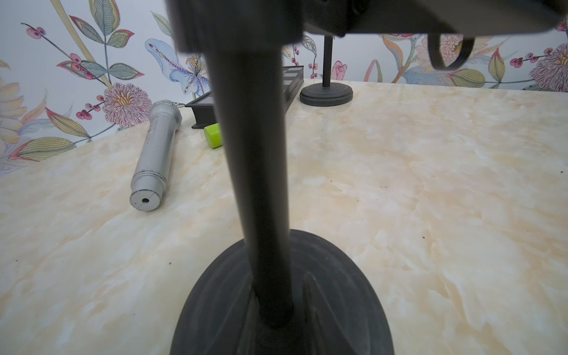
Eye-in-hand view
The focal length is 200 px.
[request] How far does the camera sit from the small green cylinder near 213,135? No need to be exact.
[reply] 284 millimetres
[request] depth from camera for the silver microphone near 153,153
No need to be exact.
[reply] 235 millimetres
[request] Depth reading at the spot at pixel 502,47? No need to be exact.
[reply] 422 millimetres
[request] How far off is the spot at pixel 76,133 from whoever took this picture? No need to be exact.
[reply] 362 millimetres
[request] Give the depth of the spot at pixel 330,141 relative to the camera. No need to be exact.
[reply] 285 millimetres
[request] Which object, the spot at pixel 227,304 or the spot at pixel 431,300, has more distance to the camera?
[reply] The spot at pixel 431,300
[request] What is the depth value of the spot at pixel 472,317? No need to be exact.
[reply] 113 millimetres
